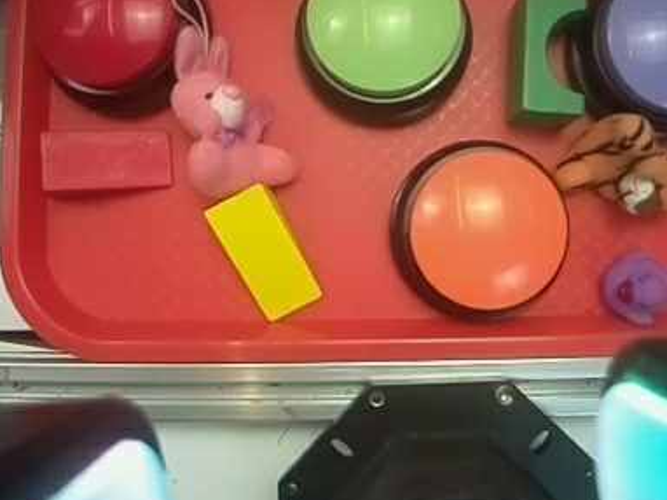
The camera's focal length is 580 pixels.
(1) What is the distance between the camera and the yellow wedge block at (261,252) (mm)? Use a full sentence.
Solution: The camera sees the yellow wedge block at (261,252) at a depth of 277 millimetres.
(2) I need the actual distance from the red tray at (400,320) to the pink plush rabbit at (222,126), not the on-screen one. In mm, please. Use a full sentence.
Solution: The distance from the red tray at (400,320) to the pink plush rabbit at (222,126) is 125 millimetres.
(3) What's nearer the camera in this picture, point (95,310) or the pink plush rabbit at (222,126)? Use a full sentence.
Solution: Of point (95,310) and the pink plush rabbit at (222,126), the one in front from the camera's view is the pink plush rabbit at (222,126).
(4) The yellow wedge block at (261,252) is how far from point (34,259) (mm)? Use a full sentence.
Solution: The 3D distance between point (34,259) and the yellow wedge block at (261,252) comes to 116 millimetres.
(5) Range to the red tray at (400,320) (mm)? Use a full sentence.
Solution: The red tray at (400,320) appears at a camera distance of 286 millimetres.
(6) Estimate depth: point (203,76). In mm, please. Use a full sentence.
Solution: The distance between the camera and point (203,76) comes out to 267 millimetres.
